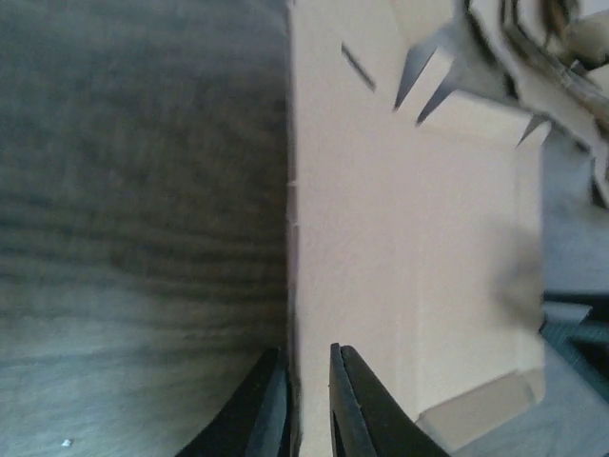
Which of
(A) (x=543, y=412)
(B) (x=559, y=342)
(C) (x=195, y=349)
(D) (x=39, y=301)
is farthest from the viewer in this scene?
(A) (x=543, y=412)

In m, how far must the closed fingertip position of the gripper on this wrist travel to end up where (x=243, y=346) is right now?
0.087

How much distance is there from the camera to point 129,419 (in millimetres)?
144

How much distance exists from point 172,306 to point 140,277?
18 millimetres

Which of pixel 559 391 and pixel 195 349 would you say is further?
pixel 559 391

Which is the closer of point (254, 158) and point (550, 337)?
point (254, 158)

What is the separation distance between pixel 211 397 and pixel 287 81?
153 mm

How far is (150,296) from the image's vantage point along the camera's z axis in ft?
0.486

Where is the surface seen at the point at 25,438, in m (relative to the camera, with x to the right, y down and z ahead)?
(-0.096, 0.070, 0.125)

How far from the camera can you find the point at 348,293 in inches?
8.20

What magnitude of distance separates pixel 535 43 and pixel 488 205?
0.439 ft

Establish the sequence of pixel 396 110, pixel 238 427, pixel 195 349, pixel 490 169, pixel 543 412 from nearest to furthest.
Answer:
1. pixel 238 427
2. pixel 195 349
3. pixel 396 110
4. pixel 490 169
5. pixel 543 412

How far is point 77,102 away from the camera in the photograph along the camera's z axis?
0.131 meters

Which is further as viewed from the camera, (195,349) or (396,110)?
(396,110)

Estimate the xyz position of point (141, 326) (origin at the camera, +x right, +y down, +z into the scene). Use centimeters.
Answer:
(-6.6, 3.7, 14.6)

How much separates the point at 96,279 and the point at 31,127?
0.056 m

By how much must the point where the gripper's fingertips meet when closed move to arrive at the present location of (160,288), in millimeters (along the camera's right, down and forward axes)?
(-60, -12, 55)

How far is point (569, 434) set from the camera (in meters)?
0.437

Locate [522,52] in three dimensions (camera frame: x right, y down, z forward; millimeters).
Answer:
(181, -151, 311)

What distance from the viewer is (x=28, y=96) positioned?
12.3 centimetres

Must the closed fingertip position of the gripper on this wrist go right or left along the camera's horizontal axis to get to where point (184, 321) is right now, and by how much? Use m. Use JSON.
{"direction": "left", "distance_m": 0.053}

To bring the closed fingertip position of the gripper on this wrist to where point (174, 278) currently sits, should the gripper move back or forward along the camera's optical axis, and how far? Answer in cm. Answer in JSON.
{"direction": "forward", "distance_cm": 5.9}

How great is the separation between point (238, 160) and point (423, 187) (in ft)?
0.456

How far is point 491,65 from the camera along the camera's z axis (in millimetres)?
304

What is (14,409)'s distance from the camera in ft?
0.403

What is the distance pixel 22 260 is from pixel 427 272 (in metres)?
0.225

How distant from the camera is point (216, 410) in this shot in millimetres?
166
